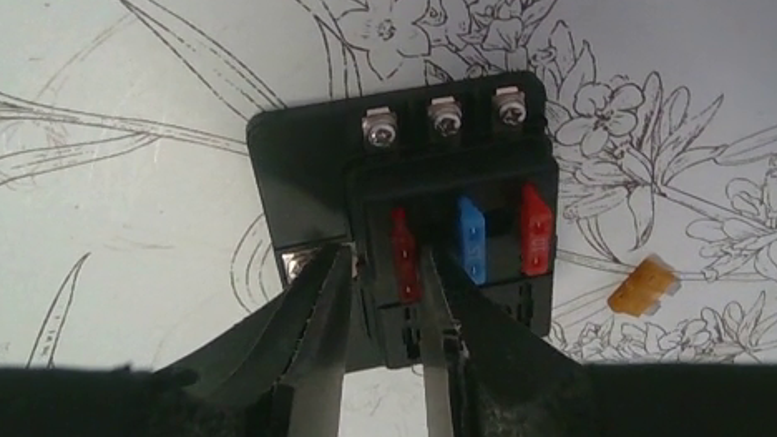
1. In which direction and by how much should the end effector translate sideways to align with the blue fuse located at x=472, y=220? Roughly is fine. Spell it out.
Two centimetres right
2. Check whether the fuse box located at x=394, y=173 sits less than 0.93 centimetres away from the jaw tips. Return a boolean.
False
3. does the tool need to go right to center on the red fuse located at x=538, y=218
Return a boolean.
True
